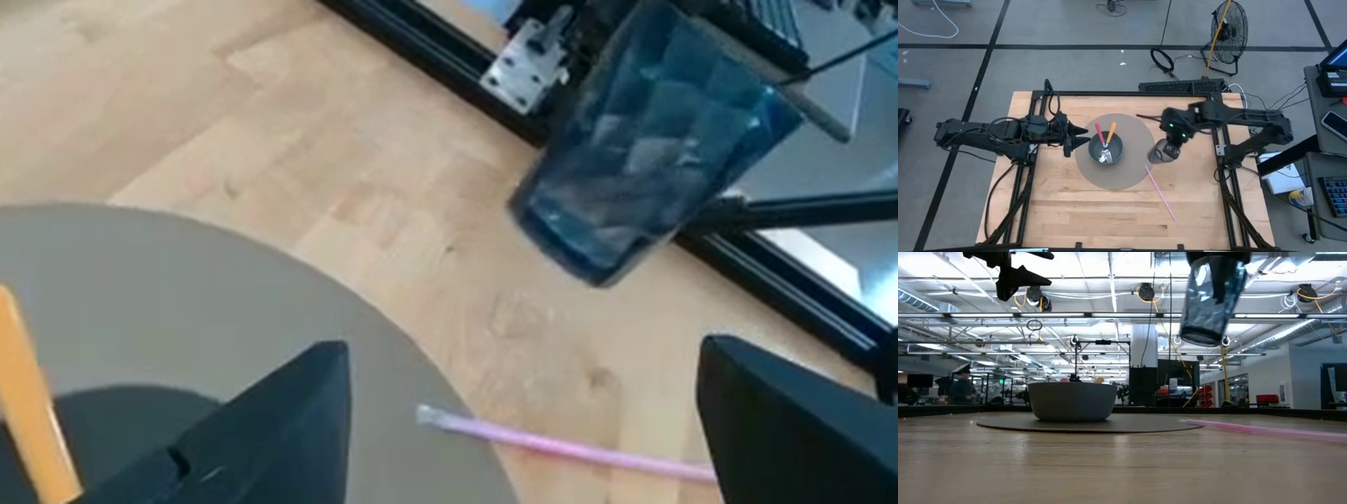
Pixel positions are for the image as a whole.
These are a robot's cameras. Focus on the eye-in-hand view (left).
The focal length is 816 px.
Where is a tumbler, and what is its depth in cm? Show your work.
Position in the image: (645, 141)
Opposite edges: (540, 242), (737, 45)
Size in the image = √((737 - 540)² + (242 - 45)²) = 279 px
Physical size ≈ 12.1 cm
Depth = focal length · physical size / size in the image = 816 · 12.1 / 279 = 35.4 cm
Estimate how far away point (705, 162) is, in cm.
34.6
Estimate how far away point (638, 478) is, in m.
0.500
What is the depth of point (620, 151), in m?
0.358
